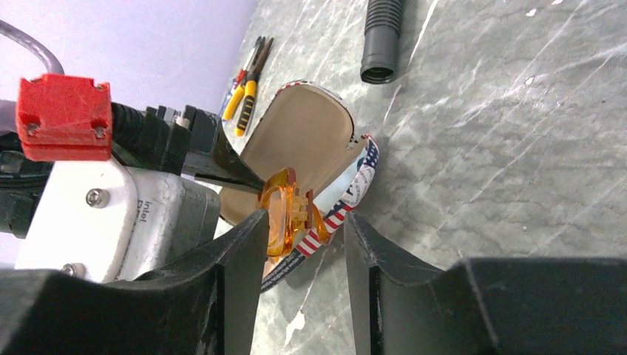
Does the surface at [608, 50] appear closer to the camera than the surface at [195, 69] in this picture? Yes or no?
Yes.
Where along the depth axis is the surface at [95, 168], counting from the camera? Report lengths in millimetres. Tell me briefly.
90 mm from the camera.
From where this photo was taken, how far away is the surface at [65, 242]? Report lengths in millimetres. Tell me briefly.
The depth is 87 mm.
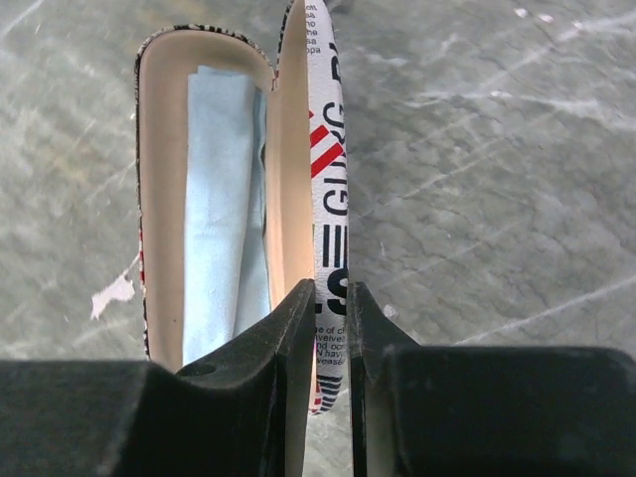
Where along the depth axis is the surface at [134, 213], counting from the camera? Report lengths in millimetres. Tell me briefly.
238 mm from the camera.
From where this photo was taken, how far away is the surface at [534, 277]? Report lengths in millimetres. Tell me briefly.
The depth is 186 mm.
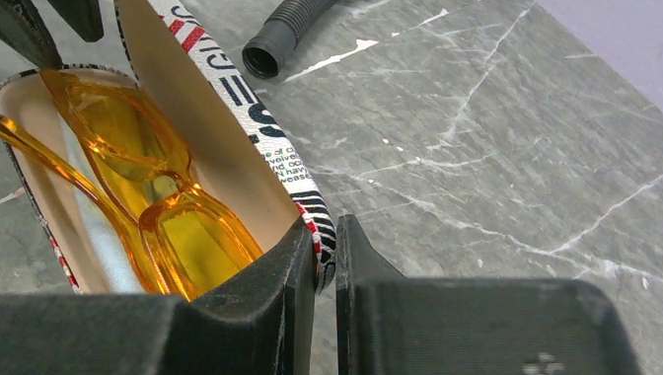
Where along the depth axis is the surface at [79, 91], counting from the camera? Report lengths in millimetres. Tell me briefly.
187 mm from the camera.
From where this photo was taken, how far away is the surface at [539, 155]? Report lengths in millimetres. Tell me briefly.
The depth is 325 mm.
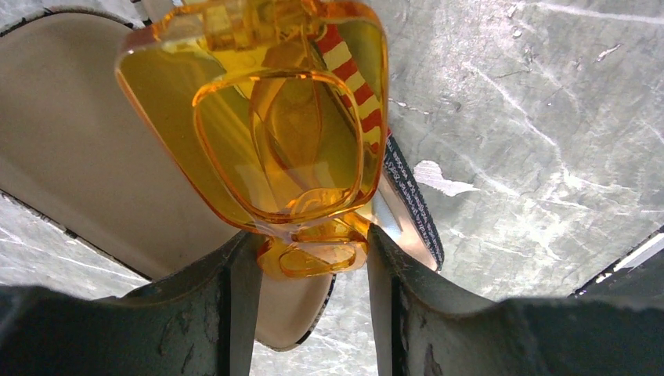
Where along the depth axis is the surface at [438, 126], counting from the camera? Report lengths in millimetres. Tell me briefly.
140 mm from the camera.
From where this photo was taken, how far away is the surface at [541, 101]? Report lengths in millimetres. Tell me briefly.
The depth is 130 mm.
